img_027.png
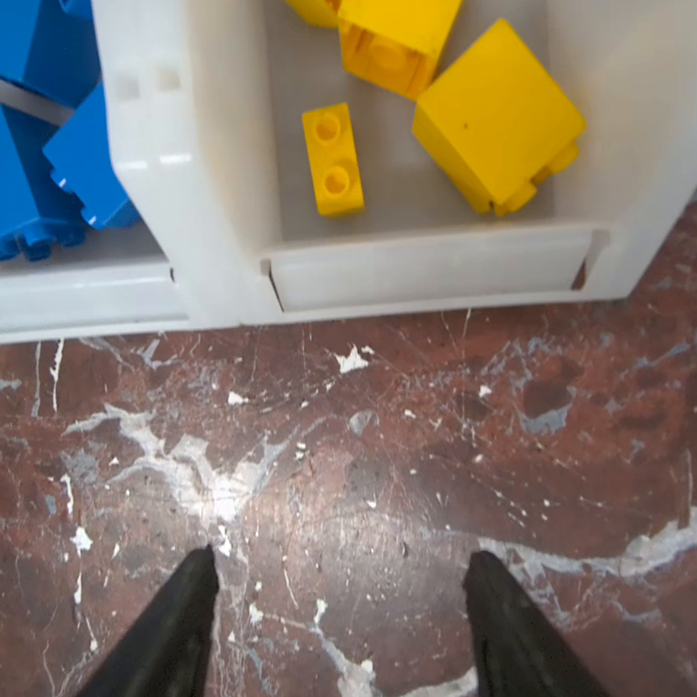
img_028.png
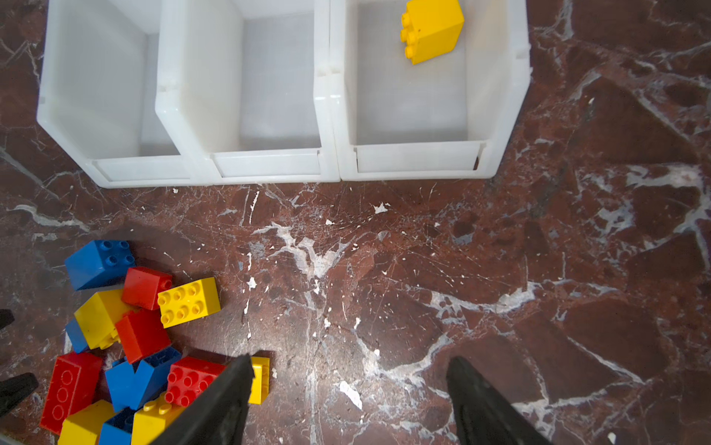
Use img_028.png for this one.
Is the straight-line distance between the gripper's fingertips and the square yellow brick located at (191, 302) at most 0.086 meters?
No.

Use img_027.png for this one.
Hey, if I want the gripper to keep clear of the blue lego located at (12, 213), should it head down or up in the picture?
Down.

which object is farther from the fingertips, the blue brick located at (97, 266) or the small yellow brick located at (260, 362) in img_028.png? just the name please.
The blue brick.

